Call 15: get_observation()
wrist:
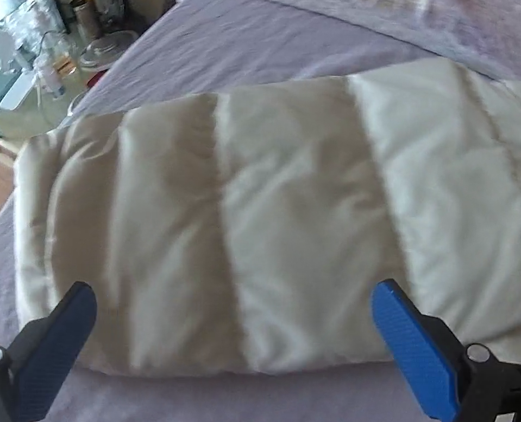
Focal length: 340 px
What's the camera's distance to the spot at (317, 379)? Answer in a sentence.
From the look of it, the spot at (317, 379) is 6.4in from the camera.
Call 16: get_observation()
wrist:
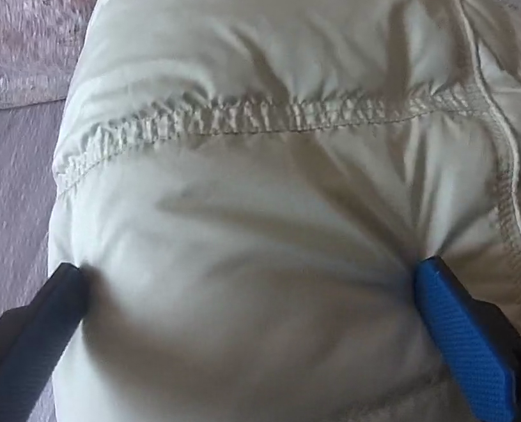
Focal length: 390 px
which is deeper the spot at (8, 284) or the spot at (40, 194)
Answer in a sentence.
Comparing the spot at (8, 284) with the spot at (40, 194), the object at greater depth is the spot at (40, 194).
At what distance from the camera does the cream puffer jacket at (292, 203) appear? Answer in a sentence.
The cream puffer jacket at (292, 203) appears at a camera distance of 4.0in.
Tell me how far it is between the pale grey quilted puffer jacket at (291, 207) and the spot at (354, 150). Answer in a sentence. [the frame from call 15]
Between the pale grey quilted puffer jacket at (291, 207) and the spot at (354, 150), the distance is 2.3in.
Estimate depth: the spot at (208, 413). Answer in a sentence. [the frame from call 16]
The spot at (208, 413) lies at roughly 3.4in from the camera.
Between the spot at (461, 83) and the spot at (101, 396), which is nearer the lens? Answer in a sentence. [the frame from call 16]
Measured from the camera, the closer of the spot at (101, 396) and the spot at (461, 83) is the spot at (101, 396).
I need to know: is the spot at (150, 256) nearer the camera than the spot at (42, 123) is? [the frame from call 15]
yes
